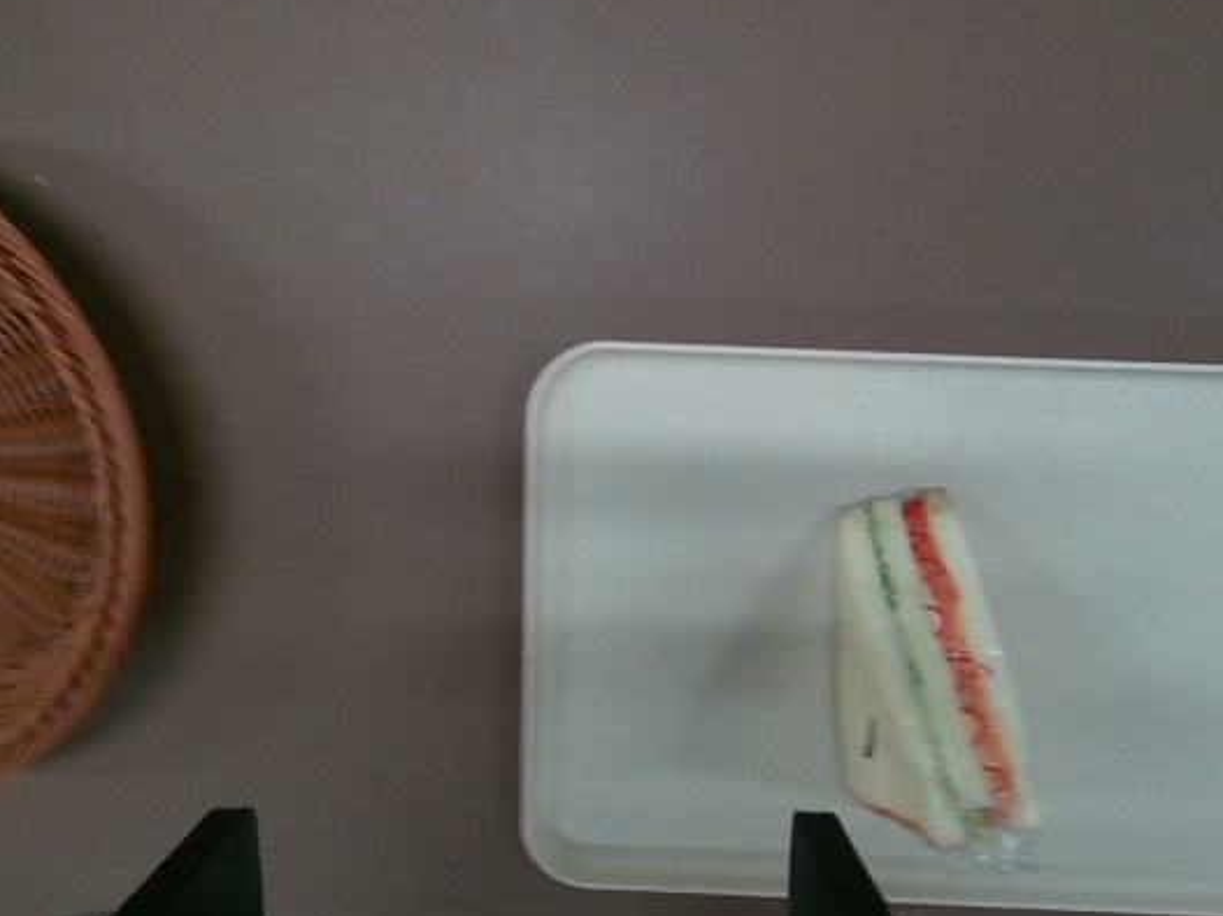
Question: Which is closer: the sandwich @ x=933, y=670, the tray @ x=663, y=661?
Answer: the sandwich

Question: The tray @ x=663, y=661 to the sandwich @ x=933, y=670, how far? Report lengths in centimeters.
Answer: 12.6 cm

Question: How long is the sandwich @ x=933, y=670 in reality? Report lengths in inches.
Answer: 5.7 in

